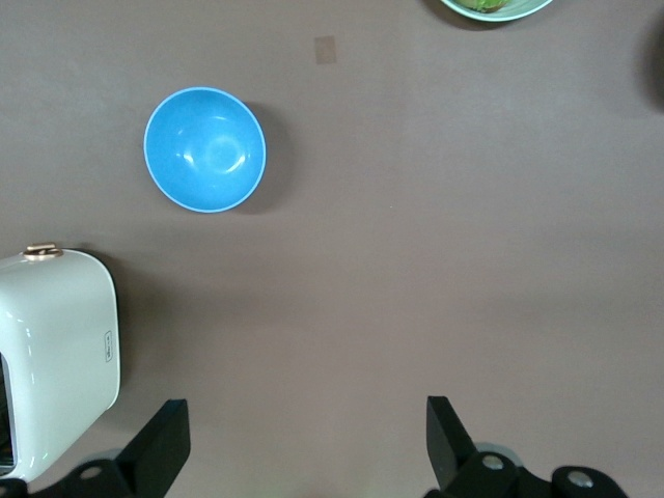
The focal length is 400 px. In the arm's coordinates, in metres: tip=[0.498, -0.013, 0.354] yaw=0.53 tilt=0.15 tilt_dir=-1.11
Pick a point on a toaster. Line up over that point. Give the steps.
Toaster: at (57, 342)
Where the gripper would land: (329, 233)
Gap right in the picture ≈ -0.289 m
Gap up in the picture ≈ -0.088 m
Picture right, in the arm's axes = (cos(yaw), sin(yaw)) = (cos(0.53), sin(0.53)) = (0.863, 0.506)
Picture up, in the arm's axes = (-sin(yaw), cos(yaw)) = (-0.506, 0.863)
Move = gap right * picture right + gap up * picture up = -0.289 * (0.863, 0.506) + (-0.088) * (-0.506, 0.863) = (-0.205, -0.222) m
Target = tip + move = (0.498, -0.013) + (-0.205, -0.222) = (0.293, -0.235) m
Distance to move = sqrt((-0.205)^2 + (-0.222)^2) = 0.302 m
Lined up before moving (within 0.02 m)? 0.302 >= 0.02, so no
